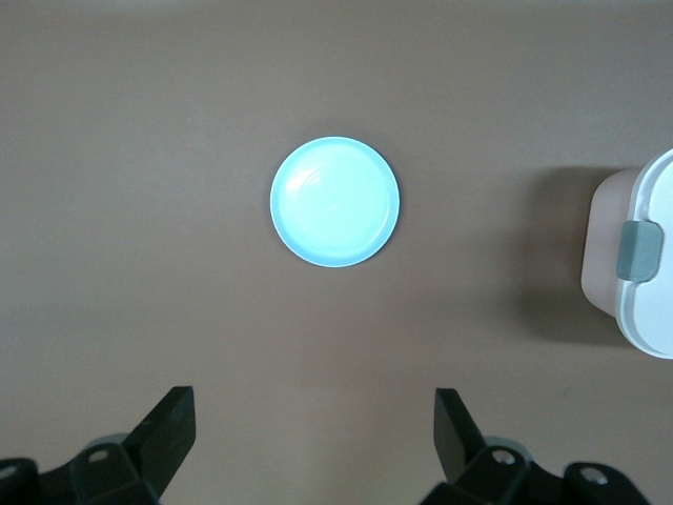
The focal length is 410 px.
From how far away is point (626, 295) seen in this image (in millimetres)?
446

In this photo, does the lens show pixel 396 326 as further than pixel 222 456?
No

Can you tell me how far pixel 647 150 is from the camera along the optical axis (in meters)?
0.56

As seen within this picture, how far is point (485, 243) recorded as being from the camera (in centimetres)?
59.4

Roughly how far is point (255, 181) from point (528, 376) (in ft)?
1.66

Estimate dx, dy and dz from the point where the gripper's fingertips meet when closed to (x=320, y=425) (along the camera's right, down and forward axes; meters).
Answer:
(-0.021, 0.206, 0.484)

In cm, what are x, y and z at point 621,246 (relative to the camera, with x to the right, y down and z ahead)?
(31.0, -1.1, 44.4)

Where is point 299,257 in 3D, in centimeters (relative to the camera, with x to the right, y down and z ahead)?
(-6.1, 0.0, 61.5)

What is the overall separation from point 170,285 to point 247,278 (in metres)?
0.12

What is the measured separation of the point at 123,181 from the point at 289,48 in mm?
318

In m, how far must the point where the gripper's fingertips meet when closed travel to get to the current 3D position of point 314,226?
0.45

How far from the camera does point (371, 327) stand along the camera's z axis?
0.62m

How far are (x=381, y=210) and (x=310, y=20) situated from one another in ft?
0.94

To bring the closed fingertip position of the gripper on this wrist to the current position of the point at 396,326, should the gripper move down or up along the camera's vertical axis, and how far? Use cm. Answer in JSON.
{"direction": "down", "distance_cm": 4.3}

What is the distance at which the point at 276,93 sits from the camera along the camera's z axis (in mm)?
586

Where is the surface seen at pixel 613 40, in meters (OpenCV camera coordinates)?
(0.371, -0.293, 0.548)

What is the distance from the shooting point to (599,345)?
60.3 cm

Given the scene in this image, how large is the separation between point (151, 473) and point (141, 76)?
625mm

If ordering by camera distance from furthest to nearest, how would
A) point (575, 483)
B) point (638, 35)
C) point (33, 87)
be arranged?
point (33, 87)
point (638, 35)
point (575, 483)

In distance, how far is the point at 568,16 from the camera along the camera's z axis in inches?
21.56

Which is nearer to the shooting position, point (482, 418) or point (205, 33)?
point (205, 33)

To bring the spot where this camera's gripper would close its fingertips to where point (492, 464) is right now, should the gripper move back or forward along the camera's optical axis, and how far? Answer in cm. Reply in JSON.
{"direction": "back", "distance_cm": 6.2}

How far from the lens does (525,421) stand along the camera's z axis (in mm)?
625

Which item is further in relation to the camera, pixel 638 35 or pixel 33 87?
pixel 33 87

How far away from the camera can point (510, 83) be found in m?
0.56

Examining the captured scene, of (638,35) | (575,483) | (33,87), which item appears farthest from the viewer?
(33,87)

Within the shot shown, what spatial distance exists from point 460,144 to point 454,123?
30mm
